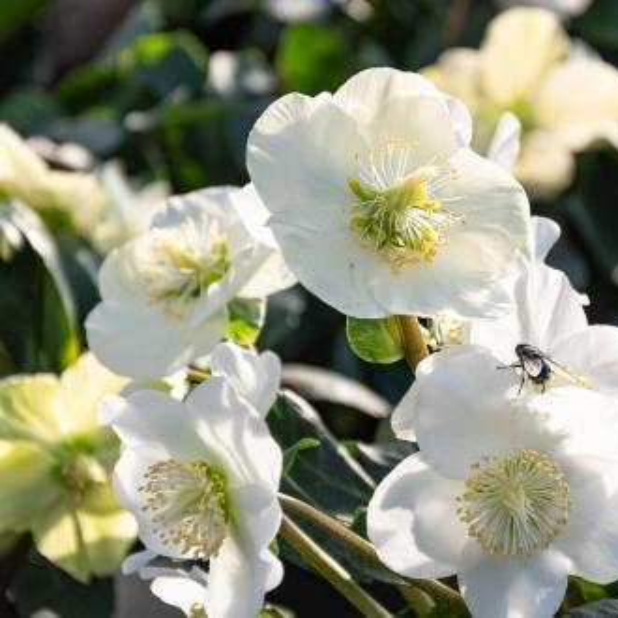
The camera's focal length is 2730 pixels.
Where along the depth axis is the green stem at column 366, row 549, counting from the camera in centimetres? Return JSON. Answer: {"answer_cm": 63.7}
Estimate how far the fly at column 540, row 367 lies from the green stem at column 366, row 549 in the physical scene. (in centimetres) Return JSON. Answer: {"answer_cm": 6.1}
What's the range from the camera to the white flower at column 386, row 201 in centimetres? Return JSON. Answer: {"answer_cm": 64.3}
